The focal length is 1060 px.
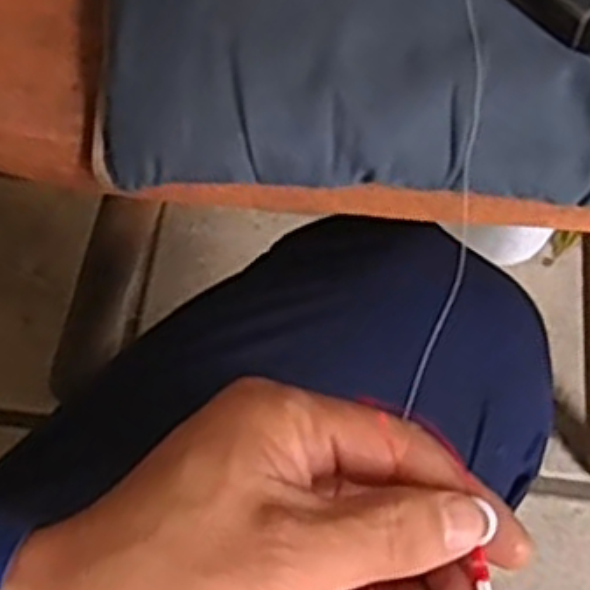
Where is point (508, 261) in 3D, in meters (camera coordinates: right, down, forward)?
(0.177, -0.028, 0.874)

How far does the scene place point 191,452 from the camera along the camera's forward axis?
1.025ft

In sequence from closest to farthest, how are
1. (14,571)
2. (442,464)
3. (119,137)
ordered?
(14,571)
(442,464)
(119,137)

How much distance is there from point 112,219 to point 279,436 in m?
0.390

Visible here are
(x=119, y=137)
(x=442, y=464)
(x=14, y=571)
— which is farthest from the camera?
(x=119, y=137)

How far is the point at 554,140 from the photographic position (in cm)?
45.5

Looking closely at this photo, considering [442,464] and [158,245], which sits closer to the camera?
[442,464]

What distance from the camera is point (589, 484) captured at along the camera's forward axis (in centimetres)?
83.5

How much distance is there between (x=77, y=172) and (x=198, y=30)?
92 millimetres

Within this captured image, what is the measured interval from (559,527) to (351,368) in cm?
41.1

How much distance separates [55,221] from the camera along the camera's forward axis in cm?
89.9

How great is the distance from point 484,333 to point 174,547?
24.7cm

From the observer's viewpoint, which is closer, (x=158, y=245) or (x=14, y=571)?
(x=14, y=571)

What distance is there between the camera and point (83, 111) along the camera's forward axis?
49.2 centimetres

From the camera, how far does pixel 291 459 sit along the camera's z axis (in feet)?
1.055

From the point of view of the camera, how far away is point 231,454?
310 mm

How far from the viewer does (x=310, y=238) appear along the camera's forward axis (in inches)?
22.45

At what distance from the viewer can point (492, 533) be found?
1.077 ft

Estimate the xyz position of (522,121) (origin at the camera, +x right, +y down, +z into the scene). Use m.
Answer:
(0.099, -0.075, 0.454)

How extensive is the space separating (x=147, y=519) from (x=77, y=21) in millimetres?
285

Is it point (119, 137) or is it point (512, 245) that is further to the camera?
point (512, 245)

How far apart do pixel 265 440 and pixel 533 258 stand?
0.620 m

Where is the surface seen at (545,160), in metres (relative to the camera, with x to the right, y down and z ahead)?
(0.109, -0.059, 0.457)
